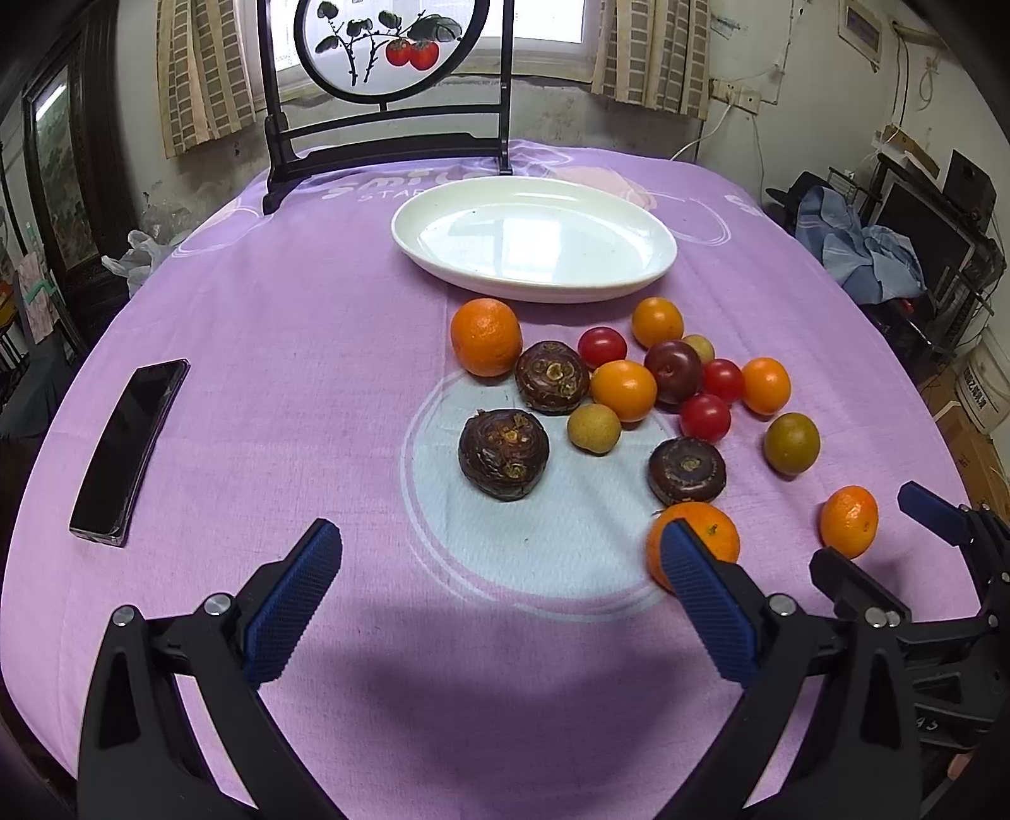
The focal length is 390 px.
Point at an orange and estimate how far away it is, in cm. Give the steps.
Location: (485, 331)
Edge pixels: (476, 299), (496, 376)
Apparent size = √((496 − 476)² + (376 − 299)²) = 80 px
Physical size ≈ 4.6 cm
Depth = focal length × physical size / apparent size = 390 × 4.6 / 80 = 22.4 cm
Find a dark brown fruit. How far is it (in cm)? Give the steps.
Location: (503, 445)
Edge pixels: (461, 434), (544, 468)
Apparent size = √((544 − 461)² + (468 − 434)²) = 90 px
Physical size ≈ 4.2 cm
Depth = focal length × physical size / apparent size = 390 × 4.2 / 90 = 18.2 cm
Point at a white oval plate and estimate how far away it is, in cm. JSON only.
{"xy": [506, 237], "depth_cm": 33.9}
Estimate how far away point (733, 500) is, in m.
0.183
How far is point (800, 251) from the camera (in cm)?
40.3
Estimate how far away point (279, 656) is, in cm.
6.4
